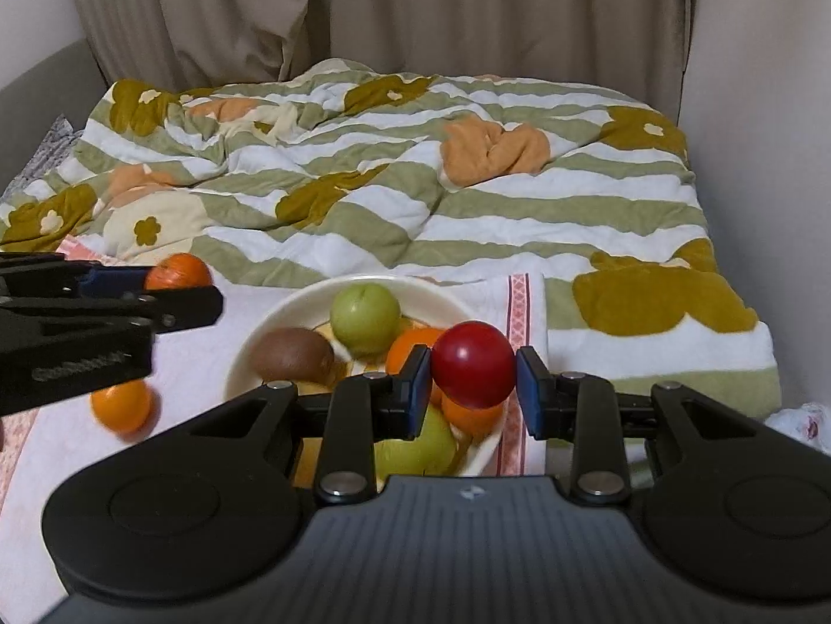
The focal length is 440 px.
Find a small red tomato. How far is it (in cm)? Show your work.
Position in the image: (472, 358)
Edge pixels: (473, 321), (473, 408)
Apparent span = 408 - 321 = 87 px
Actual span ~ 2.9 cm
Distance = focal length * actual span / apparent span = 440 * 2.9 / 87 = 14.7 cm
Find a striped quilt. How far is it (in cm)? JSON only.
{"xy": [341, 169], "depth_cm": 85.7}
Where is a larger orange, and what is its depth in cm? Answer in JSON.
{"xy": [122, 409], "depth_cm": 24.2}
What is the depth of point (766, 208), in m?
0.713
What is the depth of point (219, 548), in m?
0.038
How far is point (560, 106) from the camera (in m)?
1.019
